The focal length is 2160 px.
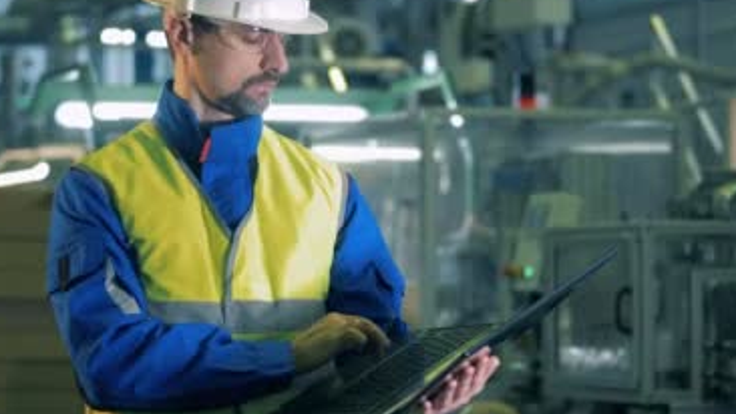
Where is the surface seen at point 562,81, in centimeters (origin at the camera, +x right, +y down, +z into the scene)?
(101, -65, 1120)

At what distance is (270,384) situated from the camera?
2911 mm

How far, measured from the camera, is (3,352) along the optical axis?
20.5 feet

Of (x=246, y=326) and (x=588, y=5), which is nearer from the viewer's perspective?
(x=246, y=326)

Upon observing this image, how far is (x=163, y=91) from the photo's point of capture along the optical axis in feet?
10.3

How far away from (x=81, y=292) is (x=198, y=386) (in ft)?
0.68

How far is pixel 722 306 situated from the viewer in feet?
21.3

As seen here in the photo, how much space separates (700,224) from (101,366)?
3849 mm

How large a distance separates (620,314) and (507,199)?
152cm

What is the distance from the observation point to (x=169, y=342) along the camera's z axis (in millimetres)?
2883

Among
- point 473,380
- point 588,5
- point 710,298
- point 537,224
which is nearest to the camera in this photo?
point 473,380

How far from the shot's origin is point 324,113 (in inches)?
313

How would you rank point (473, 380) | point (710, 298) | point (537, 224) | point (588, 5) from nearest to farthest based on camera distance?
point (473, 380) < point (710, 298) < point (537, 224) < point (588, 5)

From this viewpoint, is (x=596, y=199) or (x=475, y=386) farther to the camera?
(x=596, y=199)

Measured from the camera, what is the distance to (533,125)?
27.0 feet

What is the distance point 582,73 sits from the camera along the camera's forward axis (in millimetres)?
11187

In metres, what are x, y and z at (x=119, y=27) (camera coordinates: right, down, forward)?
(-0.86, -0.63, 7.52)

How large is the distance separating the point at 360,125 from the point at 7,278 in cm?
205

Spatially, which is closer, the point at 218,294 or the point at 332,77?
the point at 218,294

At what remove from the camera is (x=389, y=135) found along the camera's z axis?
26.1 feet

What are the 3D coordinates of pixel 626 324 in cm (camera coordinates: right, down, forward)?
(79, 36, 656)

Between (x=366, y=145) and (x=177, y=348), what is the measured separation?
17.4 ft

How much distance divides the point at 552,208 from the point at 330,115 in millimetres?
894
